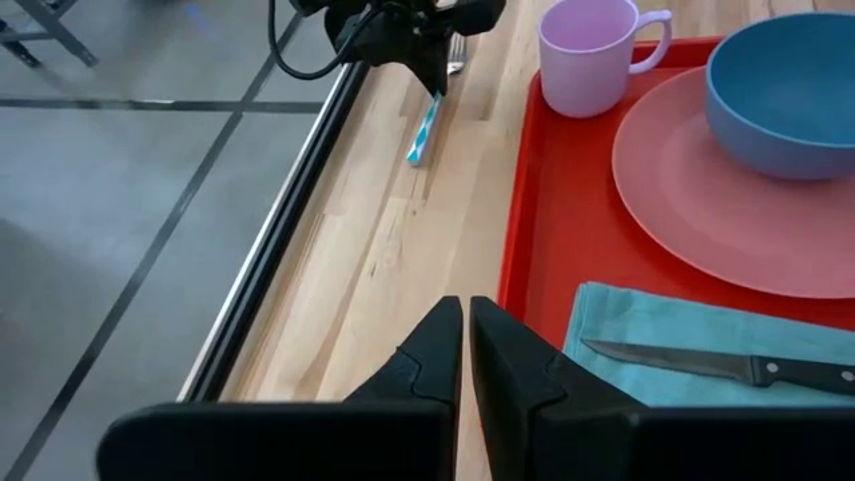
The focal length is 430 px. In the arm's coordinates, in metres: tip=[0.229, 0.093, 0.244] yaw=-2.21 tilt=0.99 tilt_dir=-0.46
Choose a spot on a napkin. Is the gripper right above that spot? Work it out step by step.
Napkin: at (631, 315)
Going straight down, the gripper lands at: (541, 467)
Offset right in the picture ≈ 0.084 m
Offset up in the picture ≈ 0.101 m
Picture right, in the arm's axes = (cos(yaw), sin(yaw)) = (cos(-2.21), sin(-2.21)) = (-0.597, -0.803)
Picture up, in the arm's axes = (-sin(yaw), cos(yaw)) = (0.803, -0.597)
Move = offset right · picture right + offset up · picture up = 0.084 · (-0.597, -0.803) + 0.101 · (0.803, -0.597) = (0.031, -0.128) m
Target = tip + move = (0.229, 0.093) + (0.031, -0.128) = (0.260, -0.035) m
Length of the move = √(0.031² + (-0.128)²) = 0.132 m
Lined up (within 0.02 m)? 0.132 ≥ 0.02, so no
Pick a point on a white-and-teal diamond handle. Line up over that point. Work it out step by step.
White-and-teal diamond handle: at (414, 158)
Going straight down, the gripper lands at: (541, 467)
Offset right in the picture ≈ -0.090 m
Offset up in the picture ≈ 0.309 m
Picture right, in the arm's axes = (cos(yaw), sin(yaw)) = (cos(-2.21), sin(-2.21)) = (-0.597, -0.803)
Picture up, in the arm's axes = (-sin(yaw), cos(yaw)) = (0.803, -0.597)
Move = offset right · picture right + offset up · picture up = -0.090 · (-0.597, -0.803) + 0.309 · (0.803, -0.597) = (0.302, -0.112) m
Target = tip + move = (0.229, 0.093) + (0.302, -0.112) = (0.531, -0.019) m
Length of the move = √(0.302² + (-0.112)²) = 0.322 m
Already lined up (within 0.02 m)? 0.322 ≥ 0.02, so no
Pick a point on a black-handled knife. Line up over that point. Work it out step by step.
Black-handled knife: at (755, 369)
Going straight down, the gripper lands at: (541, 467)
Offset right in the picture ≈ 0.153 m
Offset up in the picture ≈ 0.053 m
Picture right, in the arm's axes = (cos(yaw), sin(yaw)) = (cos(-2.21), sin(-2.21)) = (-0.597, -0.803)
Picture up, in the arm's axes = (-sin(yaw), cos(yaw)) = (0.803, -0.597)
Move = offset right · picture right + offset up · picture up = 0.153 · (-0.597, -0.803) + 0.053 · (0.803, -0.597) = (-0.049, -0.154) m
Target = tip + move = (0.229, 0.093) + (-0.049, -0.154) = (0.180, -0.061) m
Length of the move = √((-0.049)² + (-0.154)²) = 0.162 m
Already lined up (within 0.02 m)? 0.162 ≥ 0.02, so no
